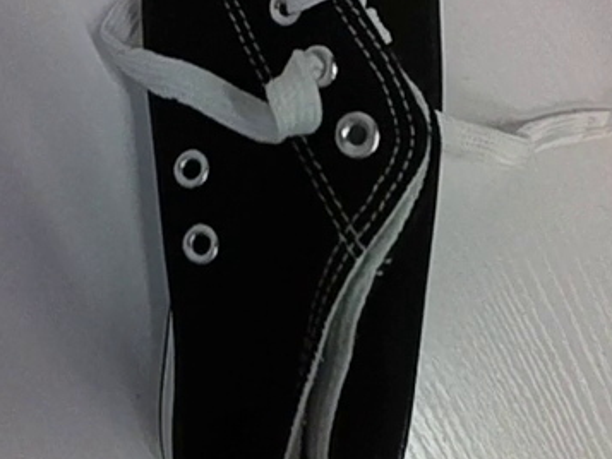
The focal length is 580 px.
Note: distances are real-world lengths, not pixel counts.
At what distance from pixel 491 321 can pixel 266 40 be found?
0.109m

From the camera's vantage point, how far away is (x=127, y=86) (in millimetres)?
164

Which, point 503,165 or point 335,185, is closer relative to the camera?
point 335,185

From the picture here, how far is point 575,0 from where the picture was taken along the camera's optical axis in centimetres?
18.9

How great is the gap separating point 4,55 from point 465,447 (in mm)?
189

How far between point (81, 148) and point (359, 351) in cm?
9.8

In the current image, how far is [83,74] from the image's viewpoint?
16.2 centimetres

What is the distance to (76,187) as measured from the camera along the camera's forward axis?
159mm

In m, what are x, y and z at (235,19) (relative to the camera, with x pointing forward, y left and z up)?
(0.128, 0.016, 0.048)

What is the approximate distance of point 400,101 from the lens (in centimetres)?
11.4

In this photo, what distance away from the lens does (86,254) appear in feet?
0.520

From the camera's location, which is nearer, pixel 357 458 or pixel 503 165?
pixel 357 458

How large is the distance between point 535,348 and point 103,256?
13.6cm

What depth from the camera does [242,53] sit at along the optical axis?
127 millimetres

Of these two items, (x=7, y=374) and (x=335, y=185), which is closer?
(x=335, y=185)

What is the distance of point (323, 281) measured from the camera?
122mm

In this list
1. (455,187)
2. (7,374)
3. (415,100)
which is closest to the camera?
(415,100)

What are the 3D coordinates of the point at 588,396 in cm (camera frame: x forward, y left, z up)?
(17.8, -9.7, -5.7)

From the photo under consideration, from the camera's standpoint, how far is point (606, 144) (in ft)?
0.610

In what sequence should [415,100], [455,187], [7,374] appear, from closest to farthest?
[415,100] → [7,374] → [455,187]

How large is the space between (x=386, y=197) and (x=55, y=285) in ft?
0.324

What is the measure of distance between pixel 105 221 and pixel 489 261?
0.381 feet

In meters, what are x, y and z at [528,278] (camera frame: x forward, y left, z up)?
(0.178, -0.071, -0.016)
